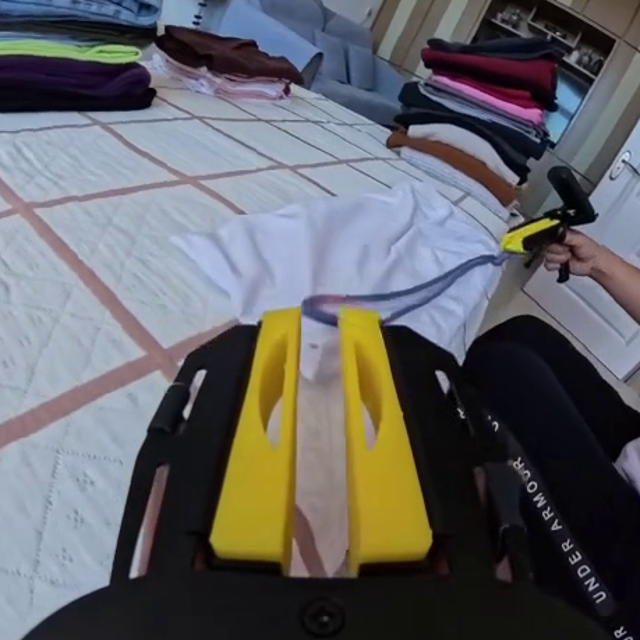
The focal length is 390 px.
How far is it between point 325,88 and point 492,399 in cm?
259.1

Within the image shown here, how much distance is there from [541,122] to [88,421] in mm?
1091

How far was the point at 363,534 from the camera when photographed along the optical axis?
6.4 centimetres

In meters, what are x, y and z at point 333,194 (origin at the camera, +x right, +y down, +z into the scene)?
(0.021, -0.185, 0.559)

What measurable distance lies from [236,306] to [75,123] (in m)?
0.411

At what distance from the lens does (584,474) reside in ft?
1.277

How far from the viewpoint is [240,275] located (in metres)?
0.325

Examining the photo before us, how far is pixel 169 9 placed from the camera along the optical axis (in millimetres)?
1921

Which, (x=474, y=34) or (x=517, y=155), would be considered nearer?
(x=517, y=155)

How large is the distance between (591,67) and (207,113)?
4.512 m

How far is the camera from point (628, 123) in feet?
9.221

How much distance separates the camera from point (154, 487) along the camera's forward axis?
0.237ft

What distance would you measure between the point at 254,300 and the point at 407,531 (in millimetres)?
259

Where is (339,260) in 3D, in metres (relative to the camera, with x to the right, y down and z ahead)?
(0.021, -0.063, 0.409)

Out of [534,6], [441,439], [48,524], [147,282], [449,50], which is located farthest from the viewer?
[534,6]

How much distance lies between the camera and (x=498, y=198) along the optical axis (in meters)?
0.924

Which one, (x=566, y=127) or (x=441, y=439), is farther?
(x=566, y=127)

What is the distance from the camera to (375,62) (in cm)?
350.7

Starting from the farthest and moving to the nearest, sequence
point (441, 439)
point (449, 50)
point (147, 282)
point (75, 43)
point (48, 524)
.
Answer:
point (449, 50)
point (75, 43)
point (147, 282)
point (48, 524)
point (441, 439)

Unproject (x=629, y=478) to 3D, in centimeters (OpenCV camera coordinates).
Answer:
(41.4, 21.1, 39.8)

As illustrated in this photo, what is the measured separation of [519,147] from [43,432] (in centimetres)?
105.3

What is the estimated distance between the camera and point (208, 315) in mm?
275

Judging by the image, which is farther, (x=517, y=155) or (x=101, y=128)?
(x=517, y=155)
